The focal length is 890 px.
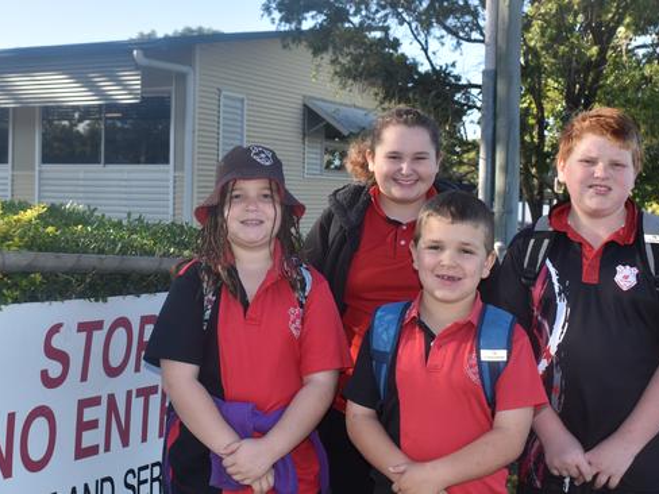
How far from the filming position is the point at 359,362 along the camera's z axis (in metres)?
2.66

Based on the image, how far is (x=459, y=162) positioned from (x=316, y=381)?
1073 centimetres

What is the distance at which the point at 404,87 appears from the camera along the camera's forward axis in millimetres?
12626

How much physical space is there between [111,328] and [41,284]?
34 centimetres

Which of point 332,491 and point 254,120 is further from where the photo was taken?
point 254,120

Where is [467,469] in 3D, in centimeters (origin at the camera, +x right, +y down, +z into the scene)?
(38, 61, 245)

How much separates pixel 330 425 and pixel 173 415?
65cm

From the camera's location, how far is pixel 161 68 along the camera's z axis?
15740 mm

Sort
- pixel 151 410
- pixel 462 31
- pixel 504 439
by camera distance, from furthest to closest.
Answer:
pixel 462 31 > pixel 151 410 > pixel 504 439

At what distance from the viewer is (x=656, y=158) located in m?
12.6

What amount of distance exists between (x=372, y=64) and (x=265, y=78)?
21.4 feet

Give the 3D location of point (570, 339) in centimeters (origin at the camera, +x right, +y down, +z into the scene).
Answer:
(74, 28, 273)

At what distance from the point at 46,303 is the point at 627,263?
1.79m

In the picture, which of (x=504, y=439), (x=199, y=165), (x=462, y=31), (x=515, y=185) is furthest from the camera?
(x=199, y=165)

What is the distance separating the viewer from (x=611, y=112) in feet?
9.38

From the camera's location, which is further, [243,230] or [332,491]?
[332,491]

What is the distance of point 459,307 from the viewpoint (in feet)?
8.65

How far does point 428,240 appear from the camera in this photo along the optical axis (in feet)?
8.65

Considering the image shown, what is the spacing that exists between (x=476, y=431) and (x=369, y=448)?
31cm

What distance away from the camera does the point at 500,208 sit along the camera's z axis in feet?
21.2

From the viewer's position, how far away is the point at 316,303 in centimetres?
270

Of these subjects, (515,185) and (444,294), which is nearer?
(444,294)

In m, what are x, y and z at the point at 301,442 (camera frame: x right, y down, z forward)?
(-0.08, 0.58, 2.65)
